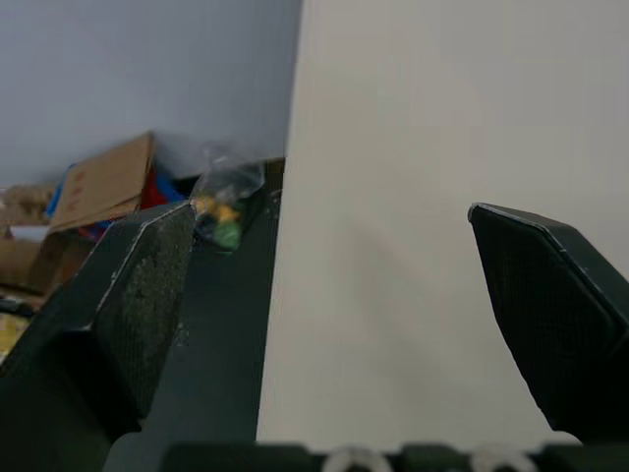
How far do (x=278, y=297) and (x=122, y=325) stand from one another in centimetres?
14.9

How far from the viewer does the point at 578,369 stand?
0.062m

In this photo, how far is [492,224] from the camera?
8.9 cm

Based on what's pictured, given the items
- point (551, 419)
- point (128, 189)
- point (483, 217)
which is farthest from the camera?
point (128, 189)

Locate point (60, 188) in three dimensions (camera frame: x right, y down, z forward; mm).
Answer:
(-683, -127, 1026)

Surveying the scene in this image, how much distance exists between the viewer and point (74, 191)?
0.965 metres

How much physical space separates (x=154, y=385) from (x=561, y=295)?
7.4 centimetres

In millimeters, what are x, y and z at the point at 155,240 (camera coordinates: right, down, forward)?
(-30, 1, 74)

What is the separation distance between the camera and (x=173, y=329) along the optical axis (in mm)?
81

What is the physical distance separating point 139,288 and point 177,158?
1002 mm

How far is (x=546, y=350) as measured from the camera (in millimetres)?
69

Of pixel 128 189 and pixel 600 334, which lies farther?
pixel 128 189

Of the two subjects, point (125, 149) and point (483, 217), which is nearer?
point (483, 217)

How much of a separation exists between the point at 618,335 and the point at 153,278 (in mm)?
76

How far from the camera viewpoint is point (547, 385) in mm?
69

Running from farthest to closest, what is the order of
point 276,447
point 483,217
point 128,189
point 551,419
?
point 128,189
point 483,217
point 551,419
point 276,447

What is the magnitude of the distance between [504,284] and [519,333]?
11 millimetres

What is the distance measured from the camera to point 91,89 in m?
0.836

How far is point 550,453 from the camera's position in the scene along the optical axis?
4.9 cm

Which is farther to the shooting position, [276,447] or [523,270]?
[523,270]

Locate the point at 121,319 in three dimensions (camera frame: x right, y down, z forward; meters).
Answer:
(-0.030, 0.013, 0.060)

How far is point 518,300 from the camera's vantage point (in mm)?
77
